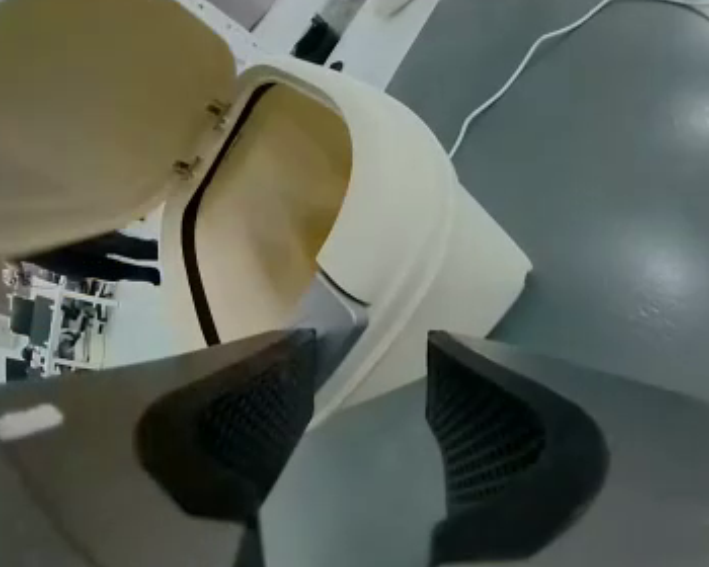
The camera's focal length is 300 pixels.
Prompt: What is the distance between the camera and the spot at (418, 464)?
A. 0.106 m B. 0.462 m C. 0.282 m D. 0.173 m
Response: B

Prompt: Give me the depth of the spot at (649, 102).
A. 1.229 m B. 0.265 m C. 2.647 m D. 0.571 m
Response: B

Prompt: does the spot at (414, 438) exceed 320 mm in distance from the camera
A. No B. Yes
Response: B

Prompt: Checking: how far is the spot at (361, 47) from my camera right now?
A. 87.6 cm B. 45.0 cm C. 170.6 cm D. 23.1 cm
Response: A

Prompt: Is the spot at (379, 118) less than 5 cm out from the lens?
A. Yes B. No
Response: B

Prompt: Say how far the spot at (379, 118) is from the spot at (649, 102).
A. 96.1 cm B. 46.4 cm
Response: B

